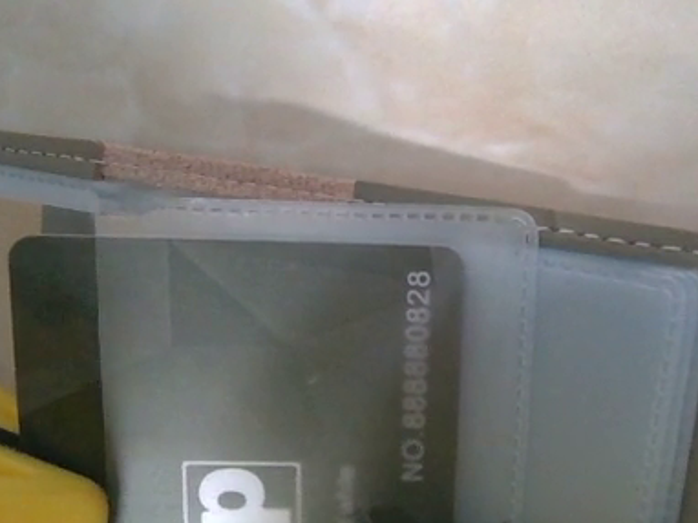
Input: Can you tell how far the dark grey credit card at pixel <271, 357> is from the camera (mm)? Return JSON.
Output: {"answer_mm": 92}
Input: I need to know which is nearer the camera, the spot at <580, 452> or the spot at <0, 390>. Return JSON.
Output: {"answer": "spot at <580, 452>"}
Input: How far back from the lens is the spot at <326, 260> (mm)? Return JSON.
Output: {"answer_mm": 92}
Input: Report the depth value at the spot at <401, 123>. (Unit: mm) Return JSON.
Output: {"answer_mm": 95}
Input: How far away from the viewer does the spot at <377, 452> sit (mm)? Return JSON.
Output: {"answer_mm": 89}
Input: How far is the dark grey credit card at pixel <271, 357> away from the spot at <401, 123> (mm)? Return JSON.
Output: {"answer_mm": 35}
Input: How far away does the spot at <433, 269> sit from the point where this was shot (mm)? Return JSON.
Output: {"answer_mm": 87}
